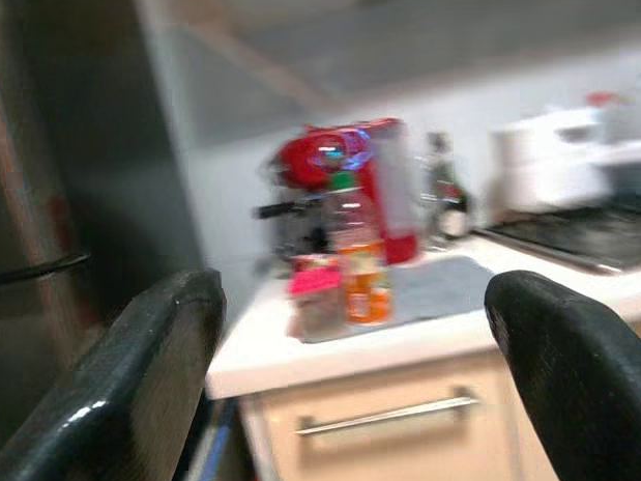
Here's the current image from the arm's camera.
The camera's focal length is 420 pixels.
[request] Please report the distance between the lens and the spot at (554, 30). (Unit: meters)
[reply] 0.928 meters
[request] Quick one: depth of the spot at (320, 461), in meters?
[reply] 0.481 meters
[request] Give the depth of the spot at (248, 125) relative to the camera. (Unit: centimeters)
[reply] 97.6 centimeters
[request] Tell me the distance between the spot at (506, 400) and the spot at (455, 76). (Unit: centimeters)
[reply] 73.6 centimeters
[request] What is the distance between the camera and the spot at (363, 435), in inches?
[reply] 18.6 inches
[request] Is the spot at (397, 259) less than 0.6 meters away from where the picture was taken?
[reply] No
